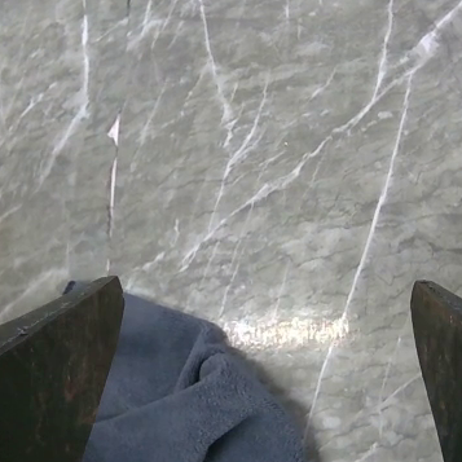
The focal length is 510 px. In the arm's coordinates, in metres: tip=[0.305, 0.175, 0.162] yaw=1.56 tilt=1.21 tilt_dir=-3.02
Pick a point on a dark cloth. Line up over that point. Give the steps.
Dark cloth: pixel (192, 460)
Going straight down, the gripper lands at: (366, 343)
Offset right in the picture ≈ -0.085 m
Offset up in the picture ≈ -0.061 m
Picture right, in the arm's axes = (cos(yaw), sin(yaw)) = (cos(1.56), sin(1.56)) = (0.011, 1.000)
Picture up, in the arm's axes = (-sin(yaw), cos(yaw)) = (-1.000, 0.011)
Move = offset right × picture right + offset up × picture up = -0.085 × (0.011, 1.000) + (-0.061) × (-1.000, 0.011) = (0.060, -0.086) m
Target = tip + move = (0.305, 0.175) + (0.060, -0.086) = (0.365, 0.089) m
Distance to move = √(0.060² + (-0.086)²) = 0.105 m
Already lined up (within 0.02 m)? 0.105 ≥ 0.02, so no
